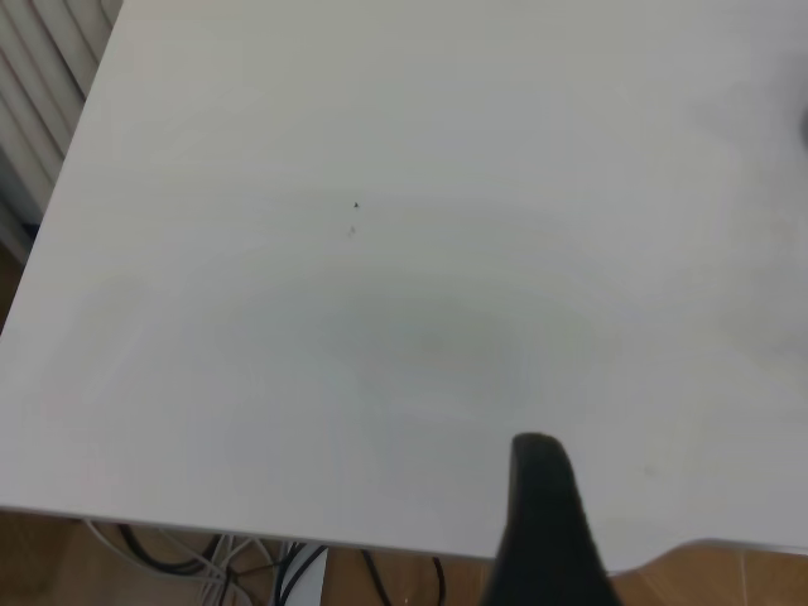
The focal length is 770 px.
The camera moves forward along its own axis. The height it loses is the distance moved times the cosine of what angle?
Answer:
around 29°
